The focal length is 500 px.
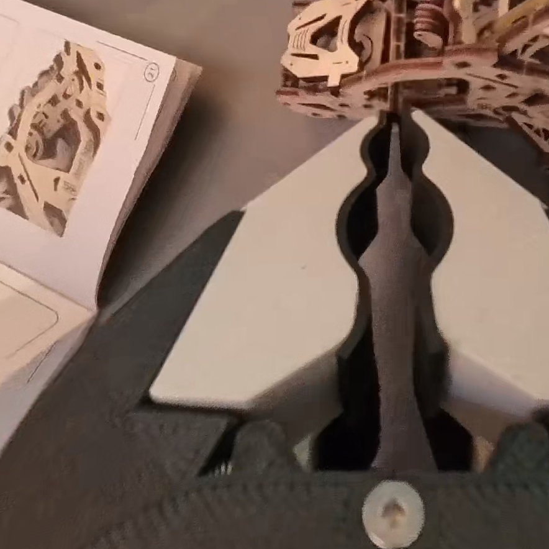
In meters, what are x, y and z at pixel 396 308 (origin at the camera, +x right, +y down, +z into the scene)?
(0.039, 0.009, 0.152)

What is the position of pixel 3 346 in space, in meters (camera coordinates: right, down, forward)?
(-0.073, 0.017, 0.177)

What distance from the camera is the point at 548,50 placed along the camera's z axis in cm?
9.7

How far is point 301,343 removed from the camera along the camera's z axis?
0.07 meters

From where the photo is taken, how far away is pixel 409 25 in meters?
0.13

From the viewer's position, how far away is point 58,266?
0.19 meters

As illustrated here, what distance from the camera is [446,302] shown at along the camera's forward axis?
75 millimetres

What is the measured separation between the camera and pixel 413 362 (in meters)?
0.15

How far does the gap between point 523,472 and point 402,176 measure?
11.3 cm

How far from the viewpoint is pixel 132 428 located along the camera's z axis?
7.2 centimetres

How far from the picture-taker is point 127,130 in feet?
0.56

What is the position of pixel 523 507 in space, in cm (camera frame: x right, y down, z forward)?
(2.5, 2.3, 5.1)

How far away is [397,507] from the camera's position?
0.184 ft
